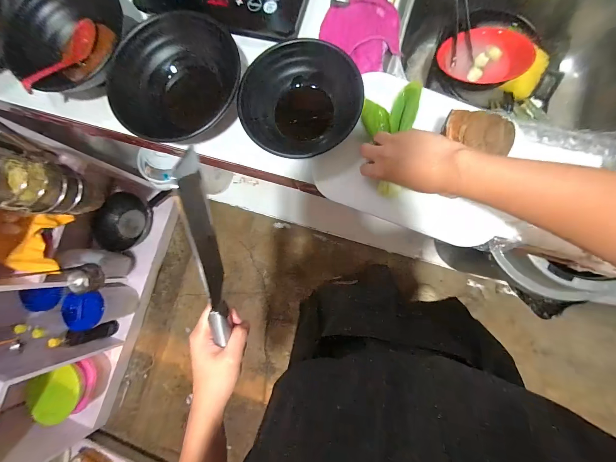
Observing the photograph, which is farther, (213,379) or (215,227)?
(215,227)

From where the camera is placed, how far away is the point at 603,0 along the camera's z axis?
47.7 cm

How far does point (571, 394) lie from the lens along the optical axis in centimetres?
106.0

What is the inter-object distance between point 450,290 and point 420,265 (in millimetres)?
168

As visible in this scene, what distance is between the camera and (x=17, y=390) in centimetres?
99.1

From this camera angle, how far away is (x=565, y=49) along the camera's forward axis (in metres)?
0.54

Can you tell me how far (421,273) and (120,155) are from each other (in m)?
1.38

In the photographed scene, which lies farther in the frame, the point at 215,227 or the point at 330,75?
the point at 215,227

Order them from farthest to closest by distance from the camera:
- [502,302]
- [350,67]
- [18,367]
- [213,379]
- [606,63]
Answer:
[502,302]
[18,367]
[606,63]
[350,67]
[213,379]

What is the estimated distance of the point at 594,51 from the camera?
50.6cm

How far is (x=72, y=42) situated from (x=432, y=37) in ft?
2.26

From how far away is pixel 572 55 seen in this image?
0.53 meters

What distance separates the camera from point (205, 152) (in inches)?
15.94

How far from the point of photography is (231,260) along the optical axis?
133.1 centimetres

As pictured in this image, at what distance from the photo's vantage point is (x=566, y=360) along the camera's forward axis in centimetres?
108.7

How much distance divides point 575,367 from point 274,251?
4.373ft

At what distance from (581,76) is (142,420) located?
197.6 cm

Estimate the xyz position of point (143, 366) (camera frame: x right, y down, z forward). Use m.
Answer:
(-0.816, 0.674, 1.332)

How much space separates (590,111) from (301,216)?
110.3cm

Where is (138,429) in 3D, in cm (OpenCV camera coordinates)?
(-80.8, 95.1, 128.4)

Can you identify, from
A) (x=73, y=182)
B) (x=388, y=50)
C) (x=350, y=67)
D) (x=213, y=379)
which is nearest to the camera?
(x=213, y=379)

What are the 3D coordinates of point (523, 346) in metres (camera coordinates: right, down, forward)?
(0.940, 0.506, 1.174)

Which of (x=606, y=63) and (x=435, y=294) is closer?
(x=606, y=63)
